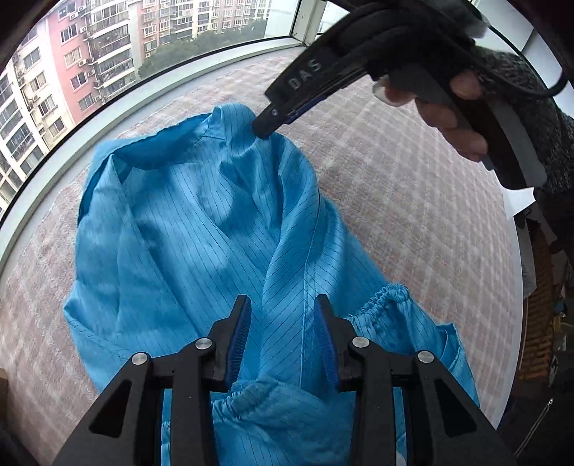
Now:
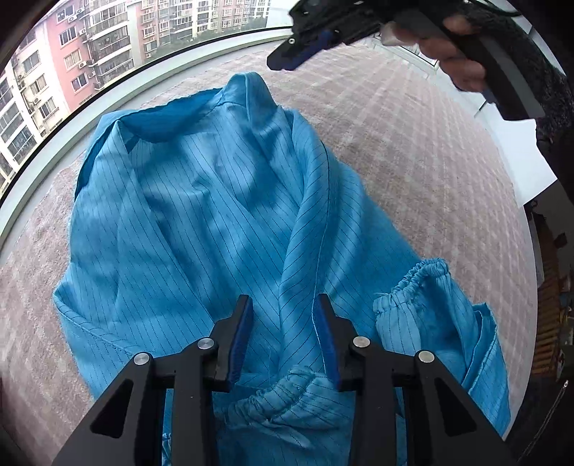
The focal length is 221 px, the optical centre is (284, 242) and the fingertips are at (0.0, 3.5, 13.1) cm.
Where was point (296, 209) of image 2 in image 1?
[271, 238]
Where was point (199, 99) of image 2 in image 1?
[187, 125]
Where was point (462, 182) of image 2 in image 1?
[445, 198]
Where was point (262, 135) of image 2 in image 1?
[242, 168]
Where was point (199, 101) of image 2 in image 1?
[187, 128]
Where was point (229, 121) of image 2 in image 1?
[213, 153]
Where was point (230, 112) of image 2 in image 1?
[214, 145]
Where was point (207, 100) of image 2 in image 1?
[195, 128]
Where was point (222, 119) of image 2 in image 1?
[207, 151]
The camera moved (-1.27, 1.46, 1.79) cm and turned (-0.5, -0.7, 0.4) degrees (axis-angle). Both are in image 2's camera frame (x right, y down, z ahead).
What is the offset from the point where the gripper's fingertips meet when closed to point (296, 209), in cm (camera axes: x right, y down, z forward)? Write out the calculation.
Same point in image 1: (271, 238)
Lens distortion: small
Corrected for the turn = (271, 238) rotated by (0.5, 0.7, -0.4) degrees = (274, 236)
Shift in y = 236 - 209 = 27 px
Pixels from centre = 236 - 242 = -6 px
Depth = (focal length × move down - pixels from centre × move ahead) / shift = (221 × 1.46 - (-6) × 1.79) / 27 = (322.66 - (-10.74)) / 27 = 333.4 / 27 = 12.3 cm
Right of the camera = (x - centre x) × depth / focal length = (296 - 284) × 12.3 / 221 = 0.7 cm
Down from the camera = (y - centre y) × depth / focal length = (209 - 242) × 12.3 / 221 = -1.8 cm
From the fingertips = (right, down, depth) - fingertips = (0.7, -1.8, 12.3) - (0.0, 3.5, 13.1) = (0.7, -5.3, -0.8) cm
If I closed now, would that point be between the fingertips? no
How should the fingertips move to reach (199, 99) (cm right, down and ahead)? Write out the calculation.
Same point in image 1: (187, 125)
Lens distortion: too large to triangulate
Estimated depth ≈ 14.9 cm
Right of the camera ≈ -7.3 cm
Down from the camera ≈ -12.3 cm
From the fingertips = (right, down, depth) - fingertips = (-7.3, -12.3, 14.9) - (0.0, 3.5, 13.1) = (-7.3, -15.8, 1.8) cm
If I closed now, would that point be between the fingertips? no
